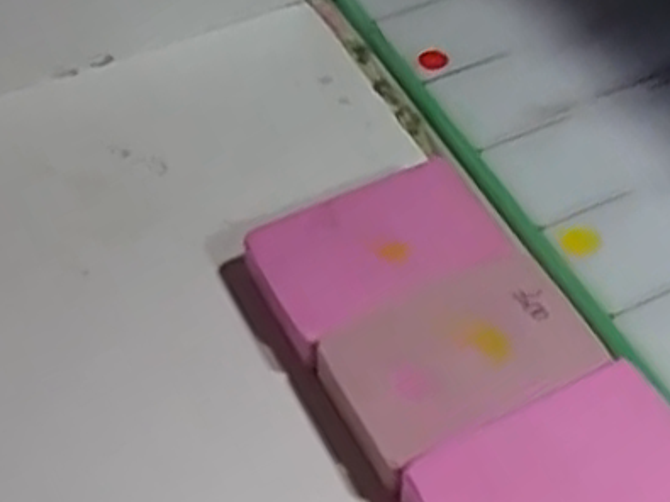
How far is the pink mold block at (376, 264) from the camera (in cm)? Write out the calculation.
Endpoints: (269, 308), (477, 195)
Actual span ≈ 7.0 cm
Apparent span = √((477 - 269)² + (308 - 195)²) = 237 px
Focal length ≈ 1080 px
Depth = focal length × actual span / apparent span = 1080 × 7.0 / 237 = 31.9 cm
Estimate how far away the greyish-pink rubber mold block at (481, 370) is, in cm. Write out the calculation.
Endpoints: (345, 422), (563, 294)
Actual span ≈ 7.0 cm
Apparent span = √((563 - 345)² + (422 - 294)²) = 253 px
Depth = focal length × actual span / apparent span = 1080 × 7.0 / 253 = 29.9 cm
